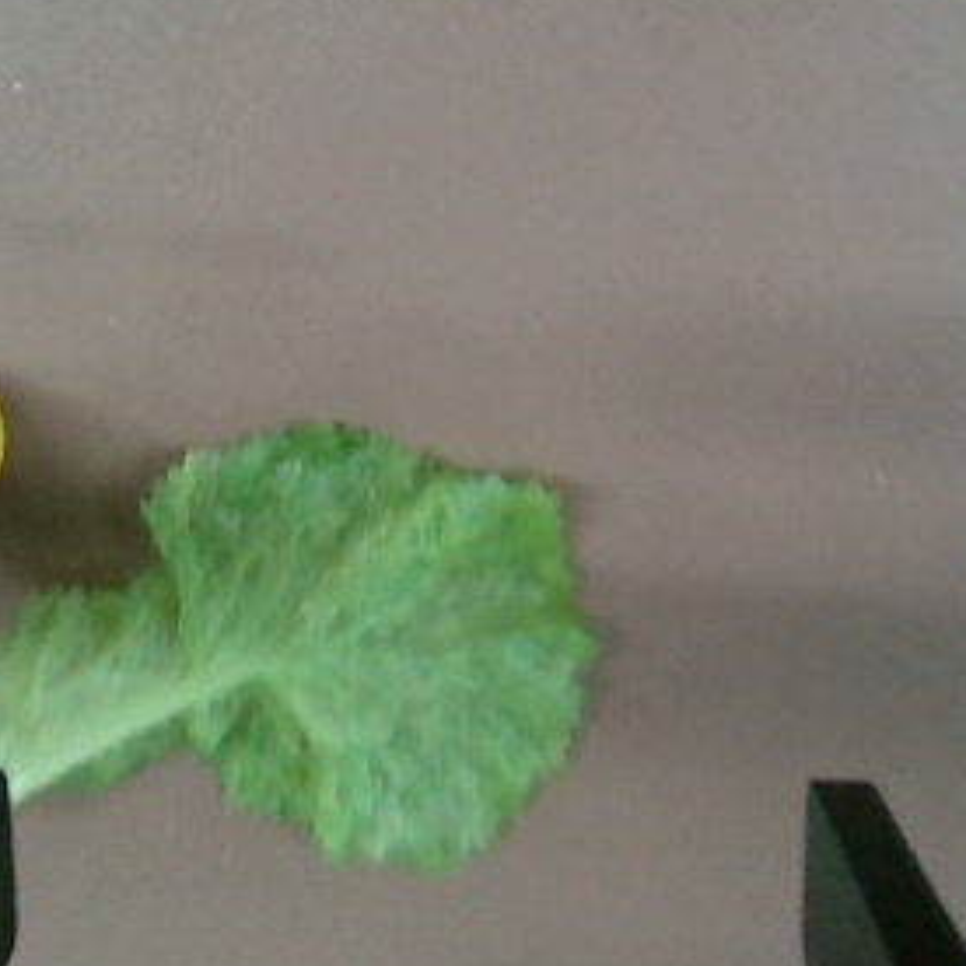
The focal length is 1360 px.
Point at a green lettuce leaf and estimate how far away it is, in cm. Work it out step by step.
Pixel: (355, 628)
Endpoints: (50, 591), (581, 686)
Size in the image = √((581 − 50)² + (686 − 591)²) = 539 px
Real size ≈ 13.3 cm
Depth = focal length × real size ÷ size in the image = 1360 × 13.3 ÷ 539 = 33.6 cm
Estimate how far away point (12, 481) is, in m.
0.342
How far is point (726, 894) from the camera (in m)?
0.361
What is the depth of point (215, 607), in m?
0.326
